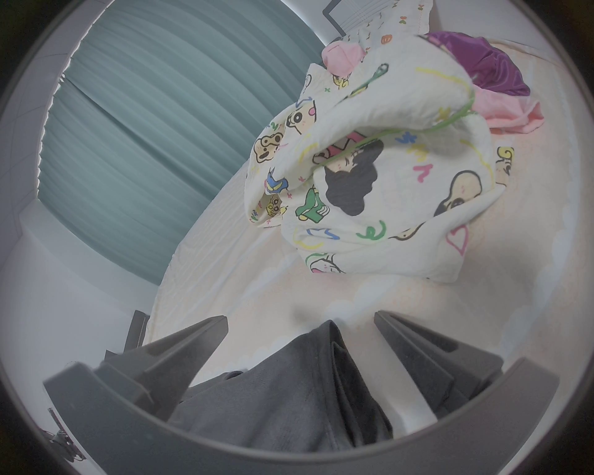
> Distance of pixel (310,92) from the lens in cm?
Around 14.3 centimetres
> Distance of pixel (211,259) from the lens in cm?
Around 35.7 centimetres
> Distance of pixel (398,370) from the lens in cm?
Around 6.2 centimetres
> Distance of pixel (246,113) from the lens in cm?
Around 103.0 centimetres
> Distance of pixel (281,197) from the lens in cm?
Around 20.2 centimetres
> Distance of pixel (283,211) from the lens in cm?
Around 19.4 centimetres
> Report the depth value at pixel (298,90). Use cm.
Around 99.7 centimetres
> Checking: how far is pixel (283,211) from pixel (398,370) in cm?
Around 18.3 centimetres
